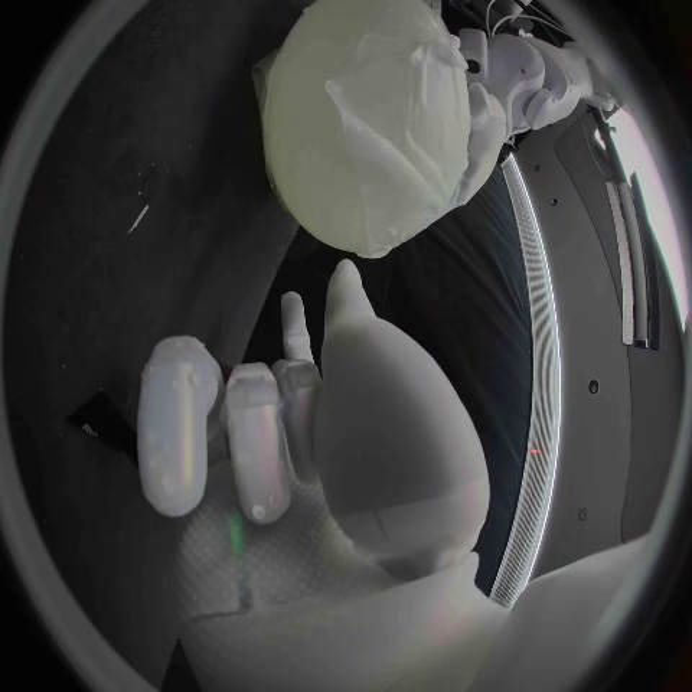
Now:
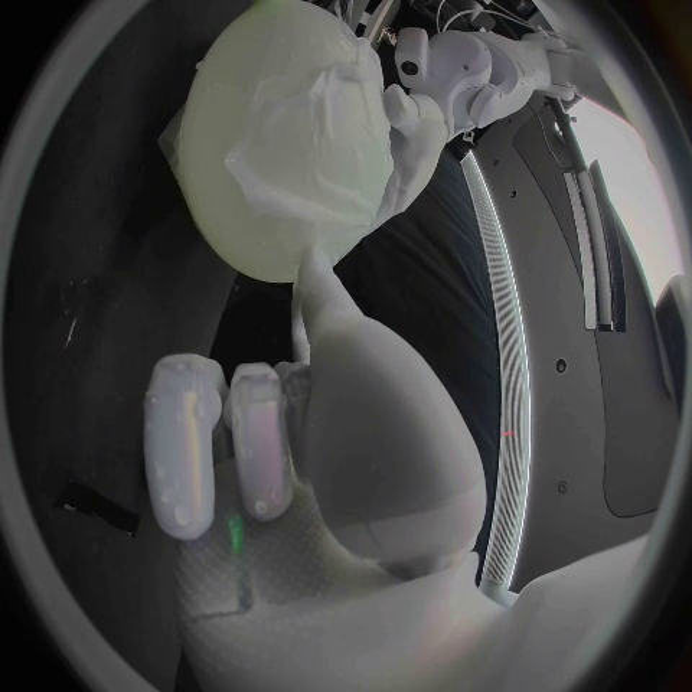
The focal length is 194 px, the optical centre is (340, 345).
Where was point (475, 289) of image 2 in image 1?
[512, 295]
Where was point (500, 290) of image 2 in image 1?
[538, 299]
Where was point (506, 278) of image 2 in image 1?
[544, 288]
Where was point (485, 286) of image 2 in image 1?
[522, 293]
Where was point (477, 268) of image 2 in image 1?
[515, 274]
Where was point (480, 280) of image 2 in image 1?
[518, 286]
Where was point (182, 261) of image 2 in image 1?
[251, 209]
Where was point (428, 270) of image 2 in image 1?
[467, 270]
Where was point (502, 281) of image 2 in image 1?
[540, 290]
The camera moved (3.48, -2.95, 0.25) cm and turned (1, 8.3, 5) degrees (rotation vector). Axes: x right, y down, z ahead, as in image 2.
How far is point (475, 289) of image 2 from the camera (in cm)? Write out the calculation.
Match in image 1: (512, 295)
Lens distortion: too large to triangulate
Depth ≈ 120.1 cm
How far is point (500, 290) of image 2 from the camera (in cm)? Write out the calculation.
Match in image 1: (538, 299)
Lens distortion: too large to triangulate
Depth ≈ 124.9 cm
